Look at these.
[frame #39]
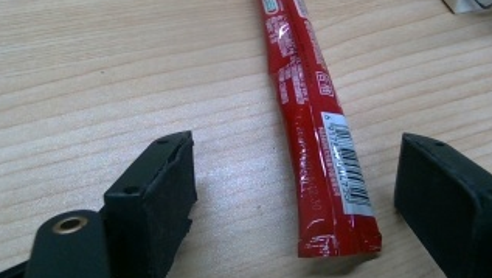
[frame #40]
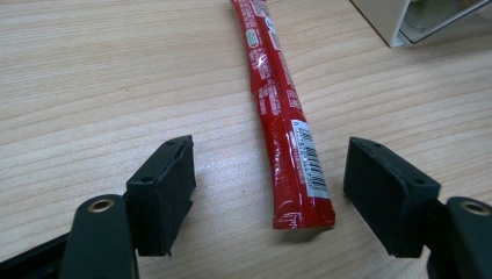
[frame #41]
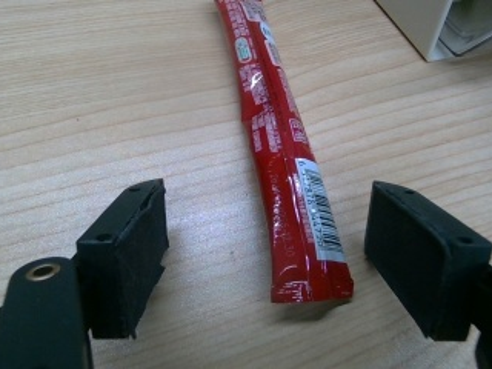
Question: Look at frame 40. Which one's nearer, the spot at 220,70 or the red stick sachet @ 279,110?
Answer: The red stick sachet @ 279,110

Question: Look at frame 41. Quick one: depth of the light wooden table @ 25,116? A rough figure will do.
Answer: 13 centimeters

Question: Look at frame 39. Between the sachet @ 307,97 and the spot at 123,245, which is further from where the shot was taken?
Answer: The sachet @ 307,97

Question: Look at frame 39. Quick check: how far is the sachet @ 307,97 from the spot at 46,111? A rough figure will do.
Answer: 10 centimeters

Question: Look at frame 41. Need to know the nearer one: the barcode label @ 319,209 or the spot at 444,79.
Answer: The barcode label @ 319,209

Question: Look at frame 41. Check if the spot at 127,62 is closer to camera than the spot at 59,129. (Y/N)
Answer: N

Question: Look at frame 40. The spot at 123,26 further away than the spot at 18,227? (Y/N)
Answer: Y

